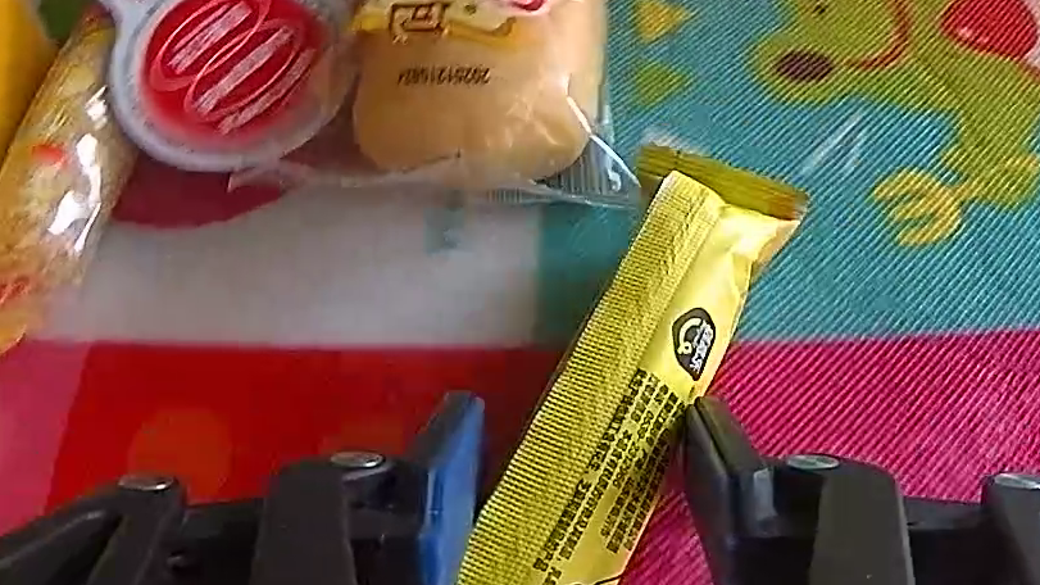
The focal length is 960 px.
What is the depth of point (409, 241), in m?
0.20
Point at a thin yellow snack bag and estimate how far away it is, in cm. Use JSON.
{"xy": [49, 186], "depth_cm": 19.1}
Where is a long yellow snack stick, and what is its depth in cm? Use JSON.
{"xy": [632, 417], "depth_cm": 13.1}
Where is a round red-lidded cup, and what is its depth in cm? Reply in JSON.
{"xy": [222, 64], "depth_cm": 21.1}
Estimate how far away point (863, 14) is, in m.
0.23
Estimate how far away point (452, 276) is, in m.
0.20
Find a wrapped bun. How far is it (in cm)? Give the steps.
Location: (485, 58)
Edge pixels: (353, 42), (604, 62)
Size in pixels = √((604 − 353)² + (62 − 42)²) = 252 px
True size ≈ 5.3 cm
Depth = focal length × true size / size in pixels = 960 × 5.3 / 252 = 20.2 cm
